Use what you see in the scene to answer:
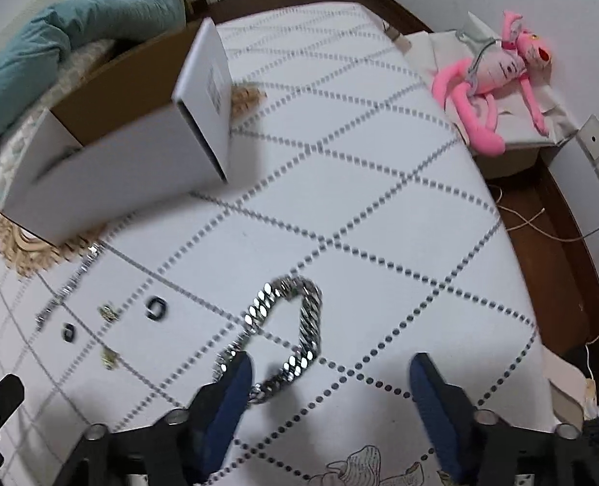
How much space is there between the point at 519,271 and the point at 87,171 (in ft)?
0.838

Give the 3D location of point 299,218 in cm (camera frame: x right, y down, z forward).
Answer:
(0.0, -1.3, 16.6)

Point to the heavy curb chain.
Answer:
[285, 333]

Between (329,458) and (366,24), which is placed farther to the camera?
(366,24)

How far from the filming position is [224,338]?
145 millimetres

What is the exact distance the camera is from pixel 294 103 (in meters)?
0.210

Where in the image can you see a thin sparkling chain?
[70,286]

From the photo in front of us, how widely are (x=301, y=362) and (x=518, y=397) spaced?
114 millimetres

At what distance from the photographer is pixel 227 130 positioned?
0.651 feet

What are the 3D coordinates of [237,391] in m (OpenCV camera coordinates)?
(-0.022, 0.049, 0.091)

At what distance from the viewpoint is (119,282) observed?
0.563 feet

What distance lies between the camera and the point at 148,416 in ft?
0.436

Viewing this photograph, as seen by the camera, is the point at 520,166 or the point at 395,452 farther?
the point at 520,166

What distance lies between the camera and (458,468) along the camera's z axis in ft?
0.166

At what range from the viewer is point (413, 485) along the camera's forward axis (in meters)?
0.099

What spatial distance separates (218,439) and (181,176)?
149mm

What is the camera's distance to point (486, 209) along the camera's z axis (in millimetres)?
150

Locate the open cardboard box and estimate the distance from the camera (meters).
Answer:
[127, 163], 0.150 meters

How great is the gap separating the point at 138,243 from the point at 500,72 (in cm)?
72.1

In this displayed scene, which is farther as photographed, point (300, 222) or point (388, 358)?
point (300, 222)
